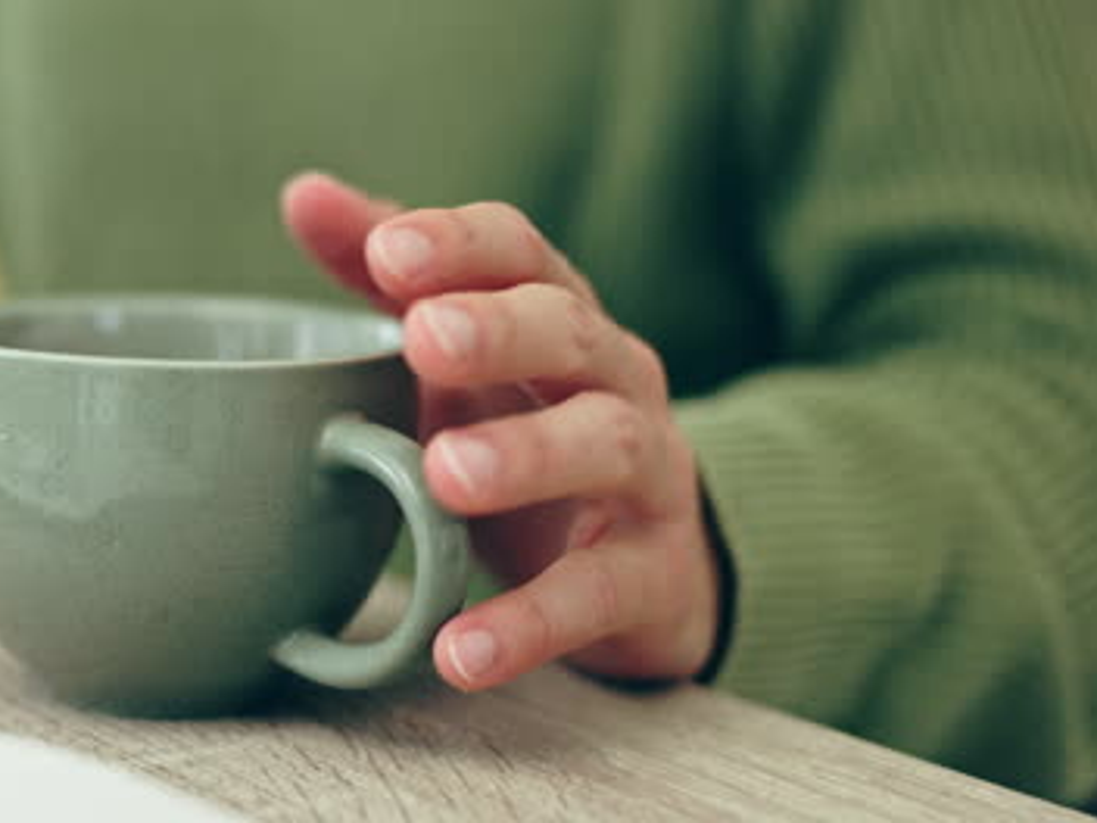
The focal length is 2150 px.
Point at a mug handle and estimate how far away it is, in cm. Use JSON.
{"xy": [428, 562], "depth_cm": 44.1}
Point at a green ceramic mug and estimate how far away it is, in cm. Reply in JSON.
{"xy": [176, 490], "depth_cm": 44.6}
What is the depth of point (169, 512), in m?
0.447
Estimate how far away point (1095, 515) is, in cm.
63.3
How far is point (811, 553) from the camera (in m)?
0.564
